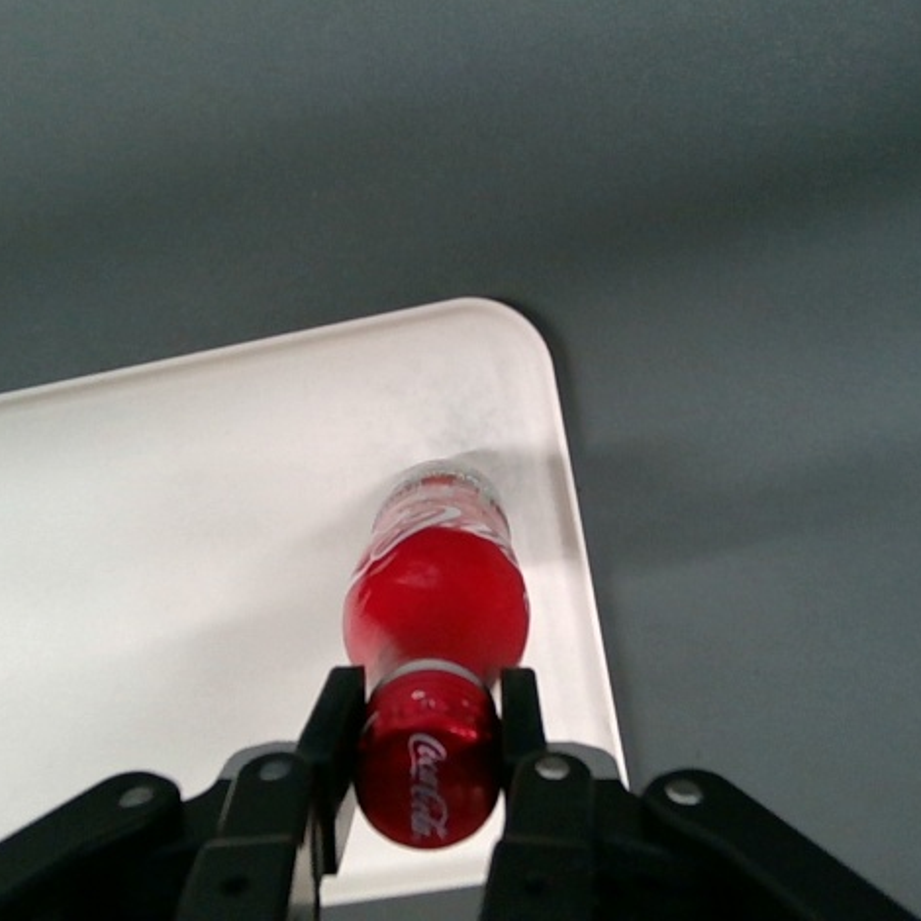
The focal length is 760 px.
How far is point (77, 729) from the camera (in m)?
0.354
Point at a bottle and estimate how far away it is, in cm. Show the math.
Position in the image: (436, 612)
Opposite edges: (349, 654), (520, 654)
Span in the image = 520 - 349 = 171 px
True span ≈ 3.9 cm
Distance = focal length × true span / span in the image = 760 × 3.9 / 171 = 17.3 cm
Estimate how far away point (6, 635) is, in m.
0.348
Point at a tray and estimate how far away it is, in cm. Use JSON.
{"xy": [93, 569], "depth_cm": 34.0}
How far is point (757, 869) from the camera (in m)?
0.085
